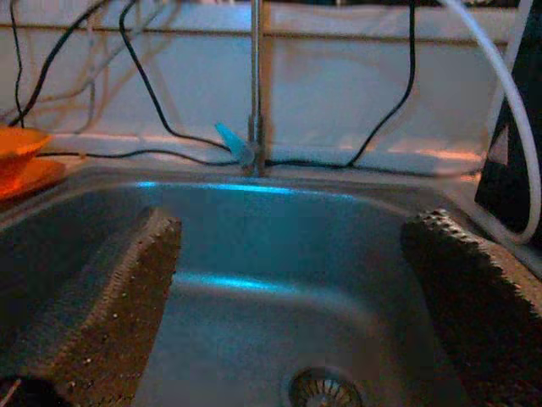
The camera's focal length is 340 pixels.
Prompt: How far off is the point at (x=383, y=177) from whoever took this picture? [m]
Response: Approximately 0.49 metres.

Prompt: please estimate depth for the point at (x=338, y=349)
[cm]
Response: Estimated at 41 centimetres.

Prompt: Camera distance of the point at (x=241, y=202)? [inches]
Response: Close to 18 inches.

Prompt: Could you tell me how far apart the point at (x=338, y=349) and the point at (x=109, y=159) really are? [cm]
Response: About 43 centimetres, straight-line.

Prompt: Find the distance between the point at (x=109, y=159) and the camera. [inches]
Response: The point at (x=109, y=159) sits about 21 inches away.

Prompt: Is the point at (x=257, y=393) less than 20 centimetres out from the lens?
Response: Nope

